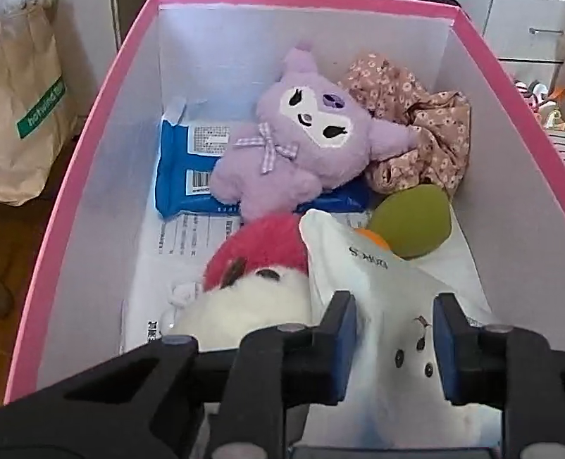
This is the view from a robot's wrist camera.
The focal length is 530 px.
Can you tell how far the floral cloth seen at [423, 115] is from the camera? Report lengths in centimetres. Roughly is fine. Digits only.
30
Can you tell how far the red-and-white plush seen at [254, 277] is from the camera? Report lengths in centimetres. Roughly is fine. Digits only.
20
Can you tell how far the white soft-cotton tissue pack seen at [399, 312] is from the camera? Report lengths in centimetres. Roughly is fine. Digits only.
16
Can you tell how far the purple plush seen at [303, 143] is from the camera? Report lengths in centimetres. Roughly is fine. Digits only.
29
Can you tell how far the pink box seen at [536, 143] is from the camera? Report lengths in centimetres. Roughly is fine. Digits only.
22
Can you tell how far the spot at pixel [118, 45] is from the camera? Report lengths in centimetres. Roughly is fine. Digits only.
118
